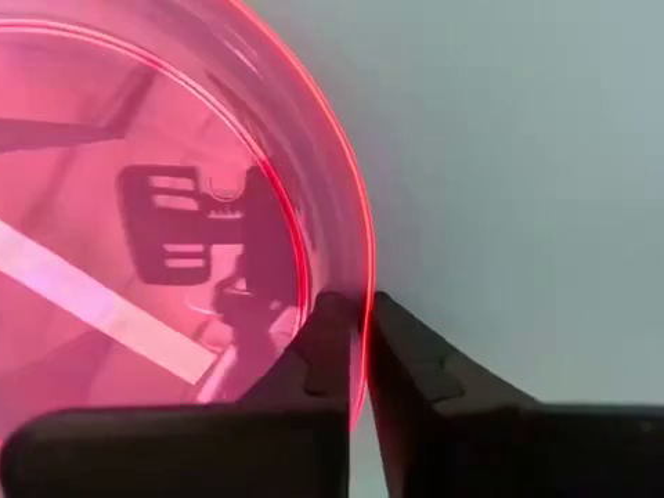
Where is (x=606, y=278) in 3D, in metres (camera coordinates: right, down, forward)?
(0.066, 0.007, 0.110)

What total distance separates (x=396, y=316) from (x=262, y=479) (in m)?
0.058

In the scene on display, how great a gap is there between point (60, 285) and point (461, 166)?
119mm

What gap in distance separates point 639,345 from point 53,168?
16.0 centimetres

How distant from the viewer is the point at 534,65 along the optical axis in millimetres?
100

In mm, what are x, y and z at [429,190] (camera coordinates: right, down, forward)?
(24, -14, 111)

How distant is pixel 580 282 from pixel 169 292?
10.9cm

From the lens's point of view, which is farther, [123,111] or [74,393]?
[74,393]

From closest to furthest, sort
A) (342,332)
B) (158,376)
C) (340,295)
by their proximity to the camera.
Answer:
(342,332) < (340,295) < (158,376)

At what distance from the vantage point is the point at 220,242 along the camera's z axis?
12.2cm

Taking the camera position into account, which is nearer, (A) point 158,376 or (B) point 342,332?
(B) point 342,332

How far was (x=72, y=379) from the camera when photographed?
0.139 metres

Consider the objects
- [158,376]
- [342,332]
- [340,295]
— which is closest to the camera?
[342,332]

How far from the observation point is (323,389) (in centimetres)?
6.2

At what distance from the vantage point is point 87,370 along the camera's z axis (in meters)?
0.138

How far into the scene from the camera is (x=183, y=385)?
0.136 meters

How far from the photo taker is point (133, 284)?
5.06 inches

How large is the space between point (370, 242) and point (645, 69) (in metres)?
0.069

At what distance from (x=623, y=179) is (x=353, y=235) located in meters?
0.063

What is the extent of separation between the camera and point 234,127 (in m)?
0.112

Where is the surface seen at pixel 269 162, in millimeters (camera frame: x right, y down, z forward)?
(-16, -22, 114)

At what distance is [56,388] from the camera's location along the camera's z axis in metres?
0.140

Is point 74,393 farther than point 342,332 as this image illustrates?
Yes
